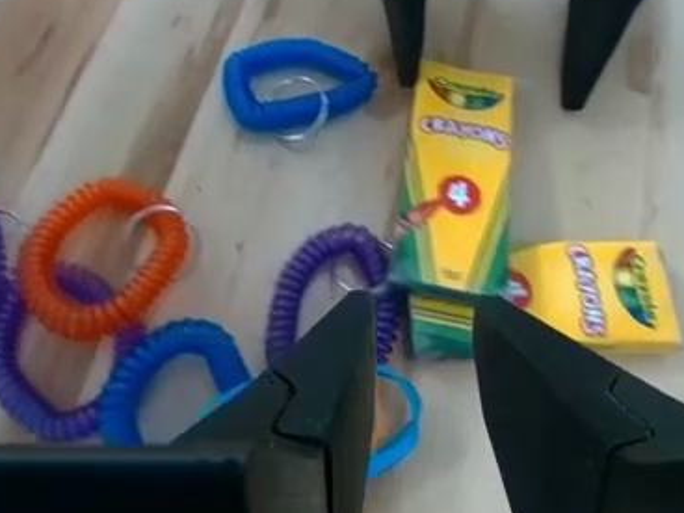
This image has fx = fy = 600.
Input: For someone facing the camera, would it be right to tell them the blue coil at 285,52 is on their right compared to the orange coil at 78,320?
Output: No.
Input: Split the photo with one vertical cut so the orange coil at 78,320 and the blue coil at 285,52 land in different parts: is the blue coil at 285,52 in the left or right part?
Output: Right.
